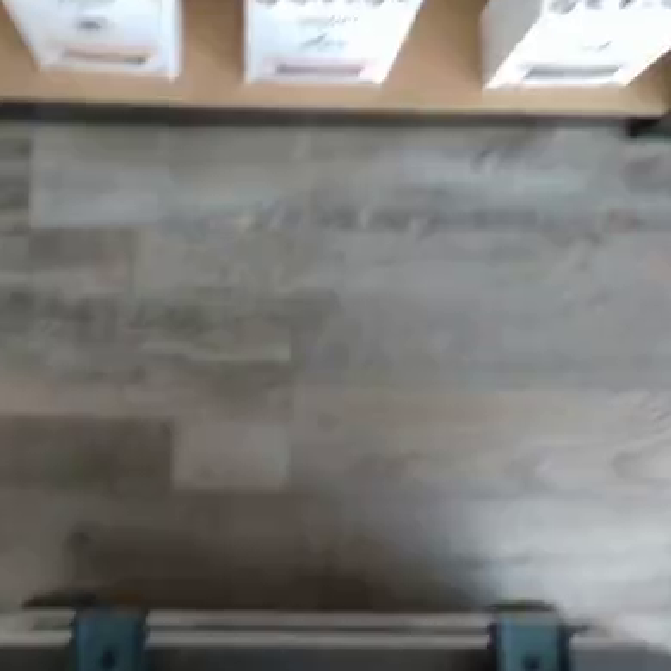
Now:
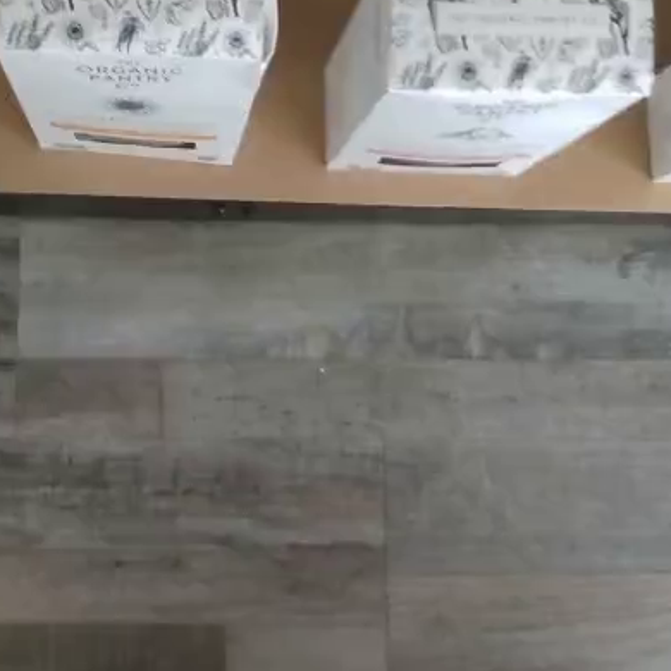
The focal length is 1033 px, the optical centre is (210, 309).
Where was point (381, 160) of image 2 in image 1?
[277, 70]
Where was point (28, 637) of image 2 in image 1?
[33, 423]
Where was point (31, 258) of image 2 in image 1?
[39, 154]
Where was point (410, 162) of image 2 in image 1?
[297, 73]
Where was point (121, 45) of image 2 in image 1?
out of view
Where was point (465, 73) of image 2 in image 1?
out of view
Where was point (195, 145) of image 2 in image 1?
[145, 59]
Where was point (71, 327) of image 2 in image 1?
[67, 205]
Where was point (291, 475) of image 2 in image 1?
[225, 312]
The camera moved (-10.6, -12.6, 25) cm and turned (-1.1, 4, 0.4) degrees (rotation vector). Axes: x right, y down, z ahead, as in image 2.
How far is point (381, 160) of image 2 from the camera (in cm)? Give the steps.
Match in image 1: (277, 70)
Lens distortion: small
With the camera's turn undone = (277, 70) rotated by (1.1, -4, -0.4) degrees = (203, 49)
Shift in x = 203 − 381 = -178 px
Pixels from centre = 203 − 210 = -7 px
Depth = (focal length × move right − pixels from centre × move ahead) / shift = (1033 × (-10.6) − (-7) × 25) / (-178) = (-10949.8 − (-175)) / (-178) = -10774.8 / (-178) = 60.5 cm
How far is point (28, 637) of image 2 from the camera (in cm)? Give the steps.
Match in image 1: (33, 423)
Lens distortion: small
With the camera's turn undone = (33, 423) rotated by (1.1, -4, -0.4) degrees = (-41, 406)
Shift in y = 406 − 637 = -231 px
Pixels from centre = 406 − 309 = 97 px
Depth = (focal length × move down − pixels from centre × move ahead) / shift = (1033 × (-12.6) − 97 × 25) / (-231) = (-13015.8 − 2425) / (-231) = -15440.8 / (-231) = 66.8 cm
